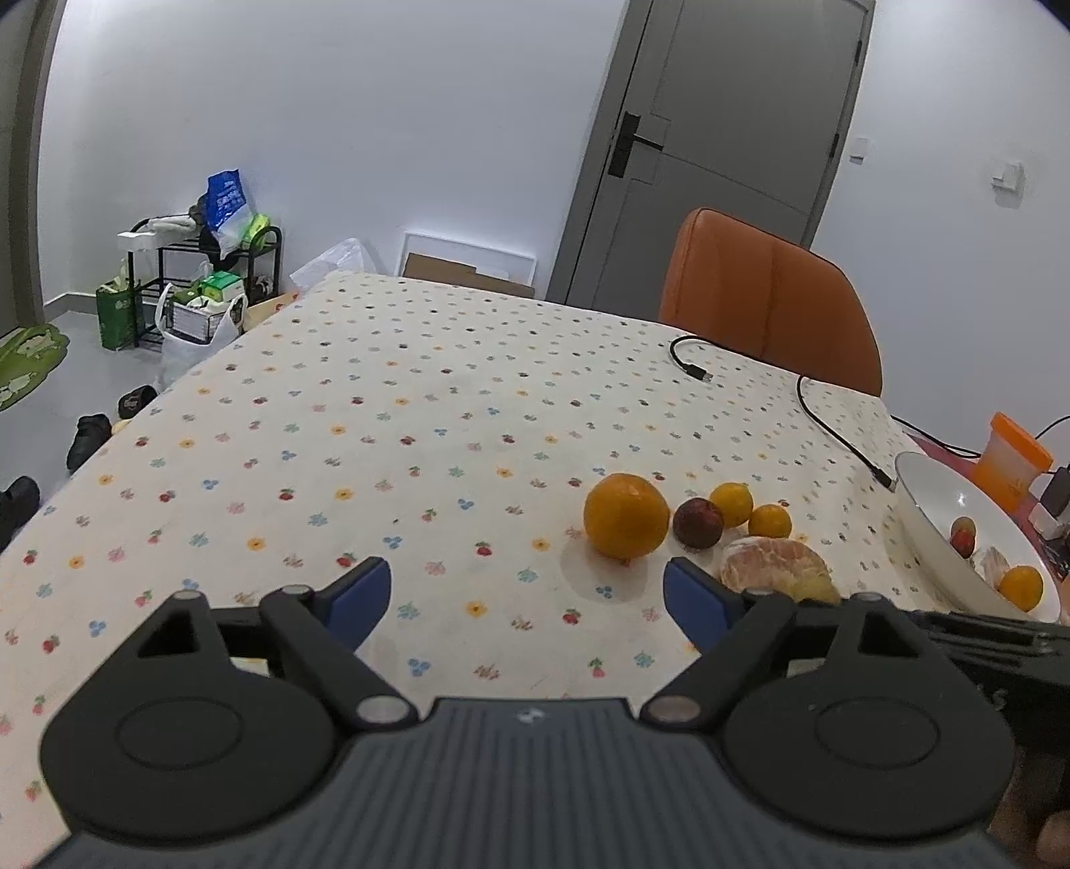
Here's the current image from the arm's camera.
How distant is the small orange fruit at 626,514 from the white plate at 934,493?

0.343 m.

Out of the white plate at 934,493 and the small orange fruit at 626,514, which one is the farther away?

The white plate.

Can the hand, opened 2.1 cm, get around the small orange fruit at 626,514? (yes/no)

No.

